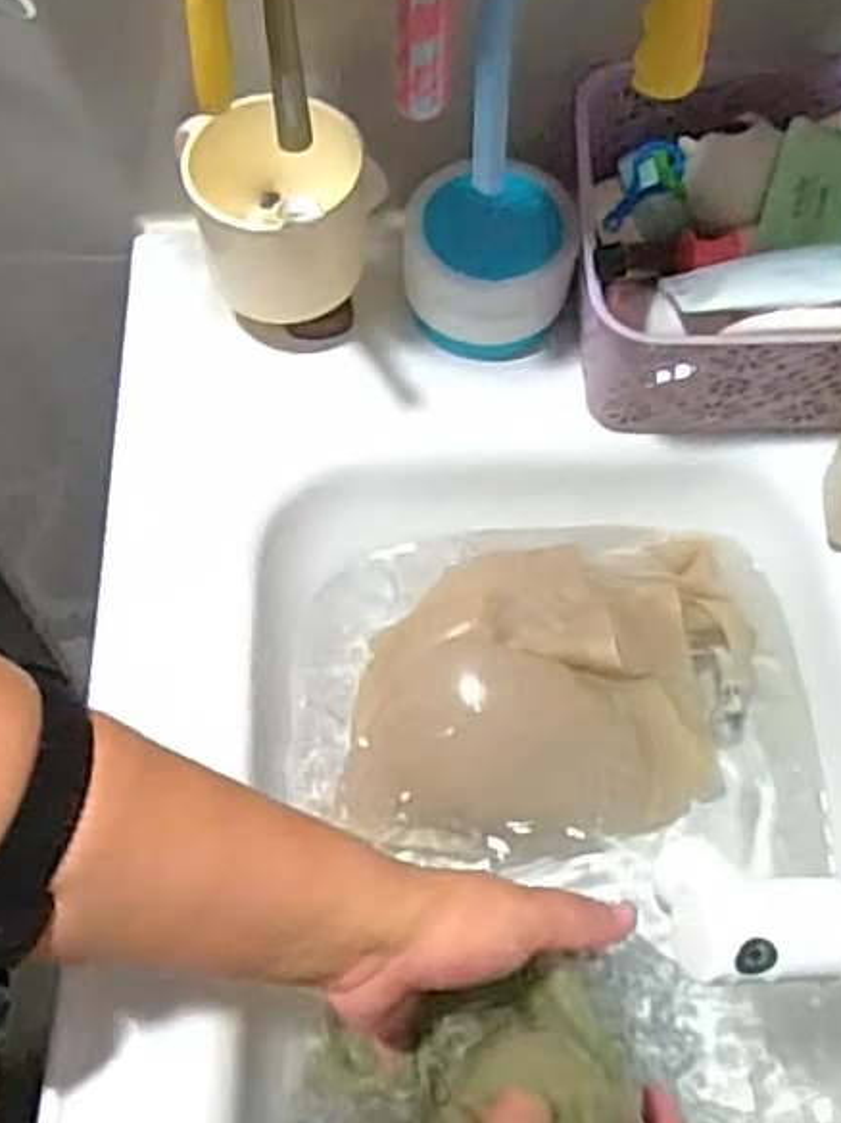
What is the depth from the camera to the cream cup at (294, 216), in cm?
58.2
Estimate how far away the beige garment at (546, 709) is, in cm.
58.6
